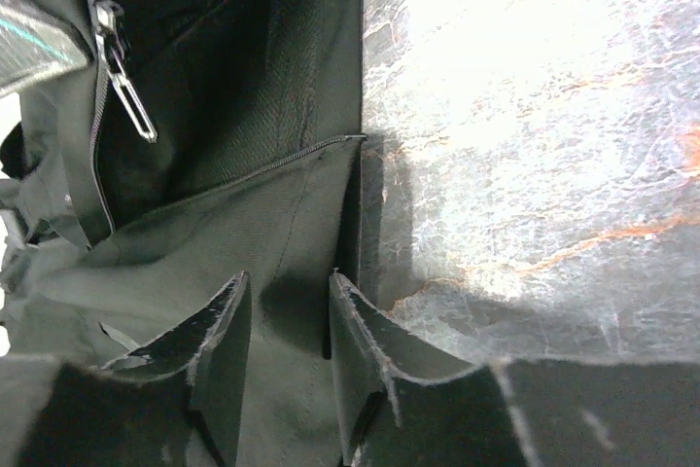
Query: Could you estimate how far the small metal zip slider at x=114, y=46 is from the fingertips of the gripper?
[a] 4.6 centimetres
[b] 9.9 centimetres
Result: [b]
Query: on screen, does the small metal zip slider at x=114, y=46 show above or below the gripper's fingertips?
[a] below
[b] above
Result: [b]
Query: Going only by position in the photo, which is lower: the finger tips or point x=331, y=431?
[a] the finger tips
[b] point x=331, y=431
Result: [b]
